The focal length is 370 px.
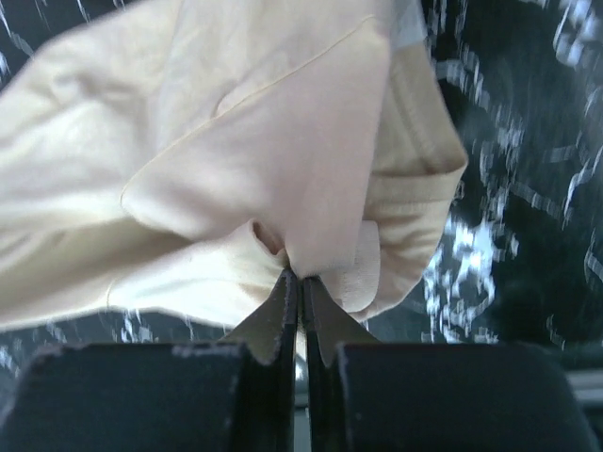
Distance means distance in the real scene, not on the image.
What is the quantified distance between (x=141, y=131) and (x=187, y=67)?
64 mm

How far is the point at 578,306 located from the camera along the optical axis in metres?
0.24

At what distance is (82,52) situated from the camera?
0.26 meters

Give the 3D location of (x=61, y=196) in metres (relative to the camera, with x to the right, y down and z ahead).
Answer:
(-0.190, -0.026, 0.284)

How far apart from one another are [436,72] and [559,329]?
0.20 metres

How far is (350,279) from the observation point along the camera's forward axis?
5.87 inches

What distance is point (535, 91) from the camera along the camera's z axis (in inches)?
8.12

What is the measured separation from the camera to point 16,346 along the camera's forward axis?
48.9 centimetres

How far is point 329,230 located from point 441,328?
7.22 inches

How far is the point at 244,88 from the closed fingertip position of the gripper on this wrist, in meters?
0.12

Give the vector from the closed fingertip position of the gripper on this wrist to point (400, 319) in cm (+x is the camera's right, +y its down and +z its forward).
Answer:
(7.7, 5.2, 14.2)

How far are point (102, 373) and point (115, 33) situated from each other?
0.28 meters

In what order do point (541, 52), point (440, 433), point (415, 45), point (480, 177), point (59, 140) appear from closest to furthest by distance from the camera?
point (440, 433)
point (415, 45)
point (541, 52)
point (480, 177)
point (59, 140)

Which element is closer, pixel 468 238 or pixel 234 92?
pixel 234 92

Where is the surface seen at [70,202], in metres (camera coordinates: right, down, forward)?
(-0.182, -0.021, 0.283)

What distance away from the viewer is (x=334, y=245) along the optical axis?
5.54 inches

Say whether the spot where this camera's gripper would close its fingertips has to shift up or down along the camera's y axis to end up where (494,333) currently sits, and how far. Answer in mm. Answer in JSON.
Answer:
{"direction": "down", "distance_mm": 58}

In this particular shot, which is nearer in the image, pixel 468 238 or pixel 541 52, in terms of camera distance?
pixel 541 52

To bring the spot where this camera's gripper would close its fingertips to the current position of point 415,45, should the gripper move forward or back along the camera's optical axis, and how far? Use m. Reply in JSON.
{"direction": "forward", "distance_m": 0.030}

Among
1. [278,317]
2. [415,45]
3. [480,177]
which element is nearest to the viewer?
[278,317]

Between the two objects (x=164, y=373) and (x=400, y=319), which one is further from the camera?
(x=400, y=319)

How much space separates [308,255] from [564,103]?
17.8 cm

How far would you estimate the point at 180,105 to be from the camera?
23.2 cm

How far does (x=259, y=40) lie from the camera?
202mm

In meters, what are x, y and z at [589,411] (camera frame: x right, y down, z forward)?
(0.206, 0.131, 0.265)

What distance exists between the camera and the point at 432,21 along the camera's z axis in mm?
209

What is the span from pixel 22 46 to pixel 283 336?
36.3 cm
